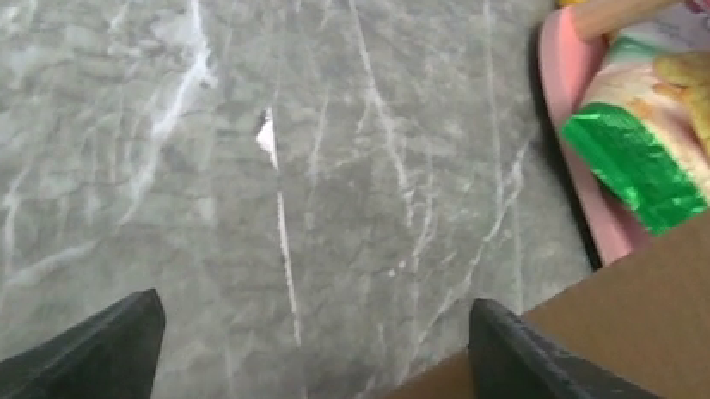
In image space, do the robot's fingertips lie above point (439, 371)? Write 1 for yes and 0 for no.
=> 1
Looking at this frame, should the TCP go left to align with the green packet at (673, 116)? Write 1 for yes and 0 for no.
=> 0
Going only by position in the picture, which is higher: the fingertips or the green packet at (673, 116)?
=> the green packet at (673, 116)
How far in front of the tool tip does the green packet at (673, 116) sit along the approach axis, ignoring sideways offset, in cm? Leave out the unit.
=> 27.1
